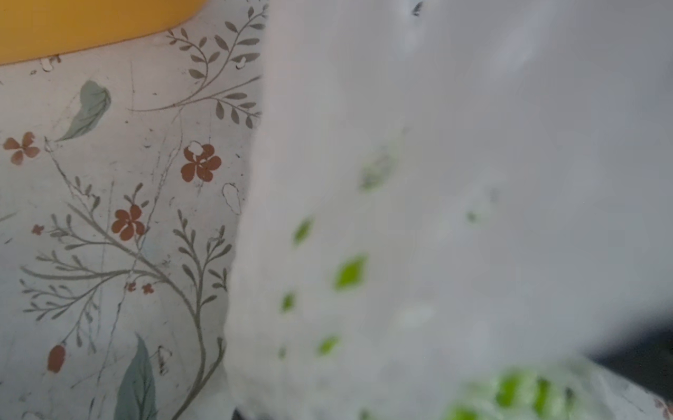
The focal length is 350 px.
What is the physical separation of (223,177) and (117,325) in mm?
64

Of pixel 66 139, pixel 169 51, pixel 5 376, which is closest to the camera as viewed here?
pixel 5 376

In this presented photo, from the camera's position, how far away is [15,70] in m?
0.12

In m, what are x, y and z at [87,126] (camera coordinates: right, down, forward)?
(-0.096, -0.031, 0.123)

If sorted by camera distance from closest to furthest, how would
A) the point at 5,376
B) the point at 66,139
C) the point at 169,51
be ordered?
the point at 5,376, the point at 66,139, the point at 169,51

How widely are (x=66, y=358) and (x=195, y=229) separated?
0.06 meters

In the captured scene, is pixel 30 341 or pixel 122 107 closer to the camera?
pixel 30 341

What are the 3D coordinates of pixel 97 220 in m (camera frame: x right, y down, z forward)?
(-0.087, 0.003, 0.115)

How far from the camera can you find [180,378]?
0.11 metres

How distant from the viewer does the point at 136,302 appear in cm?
11.3

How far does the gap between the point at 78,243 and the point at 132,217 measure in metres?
0.02

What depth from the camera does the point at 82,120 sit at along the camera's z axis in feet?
0.40

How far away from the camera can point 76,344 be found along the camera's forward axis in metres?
0.10

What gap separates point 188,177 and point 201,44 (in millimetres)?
58

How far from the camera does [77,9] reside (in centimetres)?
10.9

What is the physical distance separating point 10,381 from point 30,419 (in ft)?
0.04

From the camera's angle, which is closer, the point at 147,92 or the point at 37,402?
the point at 37,402

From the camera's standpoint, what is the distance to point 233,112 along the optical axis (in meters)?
0.14

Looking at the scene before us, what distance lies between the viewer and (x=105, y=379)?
104mm

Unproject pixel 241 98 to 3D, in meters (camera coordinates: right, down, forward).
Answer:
(-0.041, -0.045, 0.148)

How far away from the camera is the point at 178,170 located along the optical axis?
130 millimetres

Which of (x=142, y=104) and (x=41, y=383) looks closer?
(x=41, y=383)

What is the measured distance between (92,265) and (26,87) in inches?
2.87
